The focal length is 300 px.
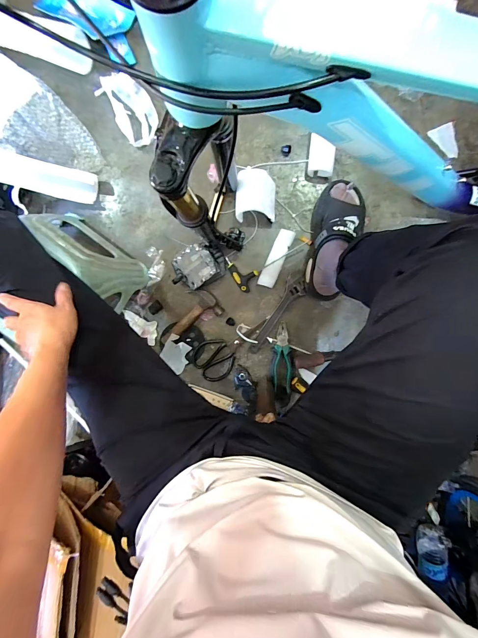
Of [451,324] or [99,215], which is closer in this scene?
[451,324]

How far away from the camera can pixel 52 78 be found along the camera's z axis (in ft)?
2.454

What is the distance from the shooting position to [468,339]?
0.933 feet

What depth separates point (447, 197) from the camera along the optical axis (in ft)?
1.464

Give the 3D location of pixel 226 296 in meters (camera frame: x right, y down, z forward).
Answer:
(-0.032, -0.058, 0.777)

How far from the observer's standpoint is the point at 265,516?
28.0cm

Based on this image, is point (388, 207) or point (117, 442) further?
point (388, 207)

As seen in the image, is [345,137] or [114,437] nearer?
[345,137]

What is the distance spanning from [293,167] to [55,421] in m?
0.719

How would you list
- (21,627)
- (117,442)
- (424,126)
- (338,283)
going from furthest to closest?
(424,126)
(338,283)
(117,442)
(21,627)

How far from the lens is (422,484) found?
33.6cm

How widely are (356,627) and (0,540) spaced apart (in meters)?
0.276

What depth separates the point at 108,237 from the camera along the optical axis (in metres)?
0.789

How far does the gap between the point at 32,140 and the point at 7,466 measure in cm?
74.9

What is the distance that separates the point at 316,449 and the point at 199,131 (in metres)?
0.380

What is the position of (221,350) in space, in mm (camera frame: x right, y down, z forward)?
(-46, 84, 799)

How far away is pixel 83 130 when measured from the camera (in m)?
0.748

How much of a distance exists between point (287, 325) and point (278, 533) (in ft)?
1.811

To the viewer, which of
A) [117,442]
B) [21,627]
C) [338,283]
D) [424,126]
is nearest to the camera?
[21,627]

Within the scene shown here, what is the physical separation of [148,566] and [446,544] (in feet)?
2.393

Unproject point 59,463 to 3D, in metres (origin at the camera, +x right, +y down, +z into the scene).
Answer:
(-0.191, 0.154, 0.320)

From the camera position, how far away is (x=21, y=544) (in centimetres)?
25.2

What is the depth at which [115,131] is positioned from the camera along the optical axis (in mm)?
747
